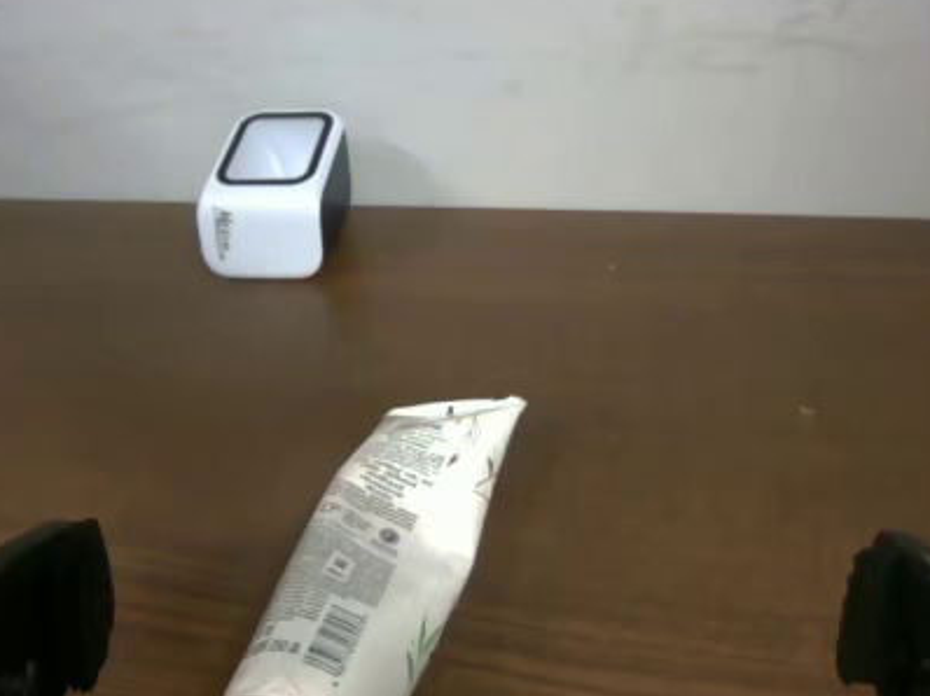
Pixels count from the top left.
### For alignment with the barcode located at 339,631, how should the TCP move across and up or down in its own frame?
left: 4.0 cm; down: 12.4 cm

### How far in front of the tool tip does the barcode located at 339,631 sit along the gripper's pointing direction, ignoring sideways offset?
roughly 9.9 cm

